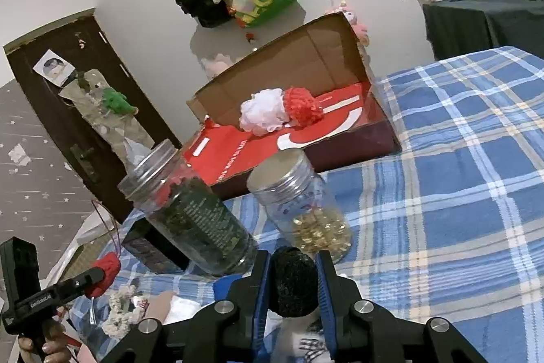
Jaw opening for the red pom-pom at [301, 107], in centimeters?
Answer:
4.6 centimeters.
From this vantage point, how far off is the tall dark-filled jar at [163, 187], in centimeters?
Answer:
16.3 centimeters.
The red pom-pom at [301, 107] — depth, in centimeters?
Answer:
35.2 centimeters.
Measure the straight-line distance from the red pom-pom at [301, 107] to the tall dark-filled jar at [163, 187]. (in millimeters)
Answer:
248 millimeters.
